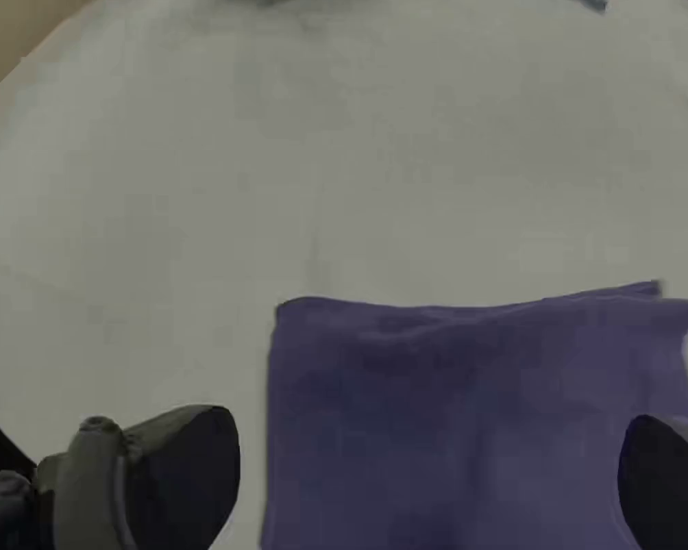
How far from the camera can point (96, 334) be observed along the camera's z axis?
294 mm

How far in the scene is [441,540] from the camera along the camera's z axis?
0.699 ft

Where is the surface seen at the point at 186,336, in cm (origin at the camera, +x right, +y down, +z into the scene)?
(-12.3, 4.8, 29.0)

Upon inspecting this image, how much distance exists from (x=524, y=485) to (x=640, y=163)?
1.224ft

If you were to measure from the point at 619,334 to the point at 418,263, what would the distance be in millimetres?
178

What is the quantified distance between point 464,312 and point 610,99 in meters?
0.387

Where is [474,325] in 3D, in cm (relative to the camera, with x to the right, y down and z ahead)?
(9.5, 3.8, 27.5)

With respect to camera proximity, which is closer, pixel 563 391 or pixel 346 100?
pixel 563 391

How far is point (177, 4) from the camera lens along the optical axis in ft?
1.861

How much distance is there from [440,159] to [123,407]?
0.350m

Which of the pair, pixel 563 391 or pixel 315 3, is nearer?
pixel 563 391

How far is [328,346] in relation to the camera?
0.915 ft

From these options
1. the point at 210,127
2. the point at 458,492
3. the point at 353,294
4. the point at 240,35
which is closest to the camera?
the point at 458,492

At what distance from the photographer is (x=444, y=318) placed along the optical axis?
11.10 inches

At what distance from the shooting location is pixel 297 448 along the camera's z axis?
9.86 inches

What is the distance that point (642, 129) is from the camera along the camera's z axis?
370 millimetres

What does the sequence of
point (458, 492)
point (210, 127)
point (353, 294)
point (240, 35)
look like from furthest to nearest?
point (240, 35) > point (210, 127) > point (353, 294) > point (458, 492)

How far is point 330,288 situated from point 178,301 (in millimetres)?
125

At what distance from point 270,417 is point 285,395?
19 mm

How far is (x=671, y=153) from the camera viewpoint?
0.351 metres

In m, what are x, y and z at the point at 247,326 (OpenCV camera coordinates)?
(-0.074, 0.039, 0.291)

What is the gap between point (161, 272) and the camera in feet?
1.035
